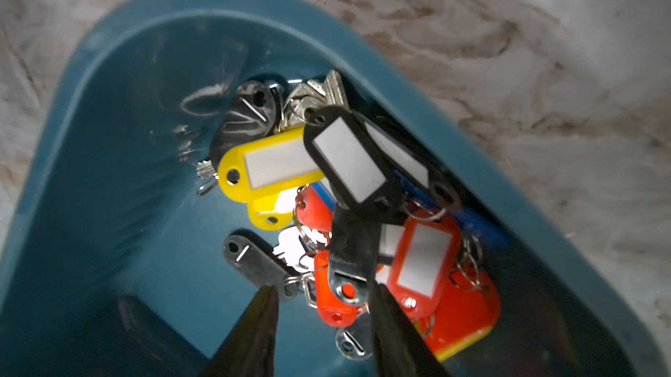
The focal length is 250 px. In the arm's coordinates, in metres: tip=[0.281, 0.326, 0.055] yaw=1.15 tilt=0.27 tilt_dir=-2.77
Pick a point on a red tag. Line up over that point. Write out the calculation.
Red tag: pixel (331, 300)
Going straight down, the gripper lands at: (334, 263)
Gap right in the image ≈ -0.002 m
Gap up in the image ≈ -0.026 m
Image right, in the arm's axes = (cos(yaw), sin(yaw)) = (cos(1.15), sin(1.15)) = (0.408, 0.913)
Image up, in the arm's axes = (-sin(yaw), cos(yaw)) = (-0.913, 0.408)
Move = gap right * image right + gap up * image up = -0.002 * (0.408, 0.913) + (-0.026) * (-0.913, 0.408) = (0.023, -0.012) m
New position = tip + move = (0.281, 0.326) + (0.023, -0.012) = (0.304, 0.314) m
Distance to move = sqrt(0.023^2 + (-0.012)^2) = 0.026 m
Lined up already (within 0.02 m)? 0.026 >= 0.02, so no
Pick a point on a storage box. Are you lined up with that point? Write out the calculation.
Storage box: pixel (128, 31)
Going straight down, the gripper lands at: (334, 263)
Gap right in the image ≈ -0.034 m
Gap up in the image ≈ 0.083 m
Image right, in the arm's axes = (cos(yaw), sin(yaw)) = (cos(1.15), sin(1.15)) = (0.408, 0.913)
Image up, in the arm's axes = (-sin(yaw), cos(yaw)) = (-0.913, 0.408)
Move = gap right * image right + gap up * image up = -0.034 * (0.408, 0.913) + 0.083 * (-0.913, 0.408) = (-0.090, 0.003) m
New position = tip + move = (0.281, 0.326) + (-0.090, 0.003) = (0.191, 0.329) m
Distance to move = sqrt((-0.090)^2 + 0.003^2) = 0.090 m
Lined up (within 0.02 m)? 0.090 >= 0.02, so no
